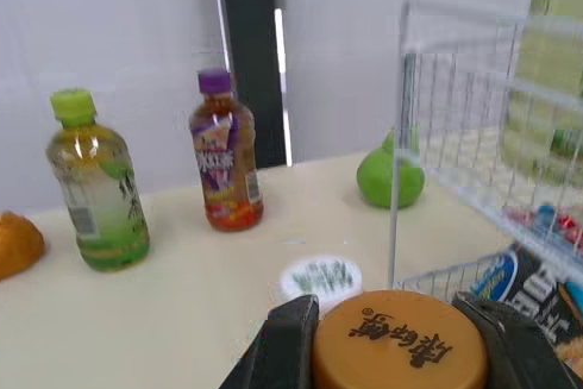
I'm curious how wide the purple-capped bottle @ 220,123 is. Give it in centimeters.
~5.5 cm
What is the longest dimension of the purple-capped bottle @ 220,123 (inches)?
~6.1 in
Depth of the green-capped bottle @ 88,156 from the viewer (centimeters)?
~38.0 cm
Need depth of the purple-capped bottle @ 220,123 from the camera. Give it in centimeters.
~42.9 cm
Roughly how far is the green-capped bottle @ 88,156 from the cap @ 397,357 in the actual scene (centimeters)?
~38.8 cm
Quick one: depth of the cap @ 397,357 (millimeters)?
~76 mm
